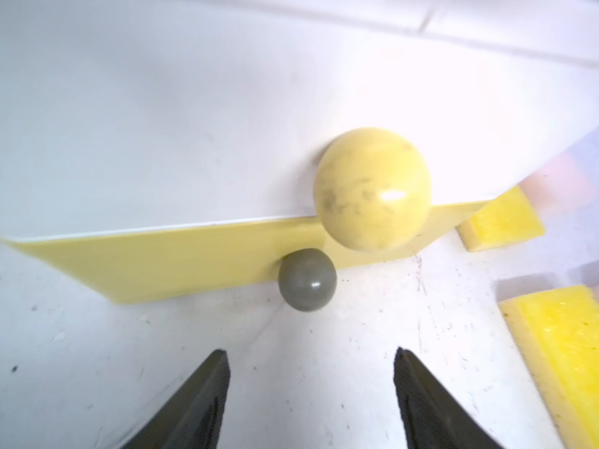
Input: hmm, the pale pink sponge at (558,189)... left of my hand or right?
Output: right
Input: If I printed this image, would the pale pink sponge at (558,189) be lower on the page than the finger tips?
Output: no
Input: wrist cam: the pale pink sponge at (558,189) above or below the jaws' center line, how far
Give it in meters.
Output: up by 0.007
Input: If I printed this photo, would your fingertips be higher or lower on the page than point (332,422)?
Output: higher
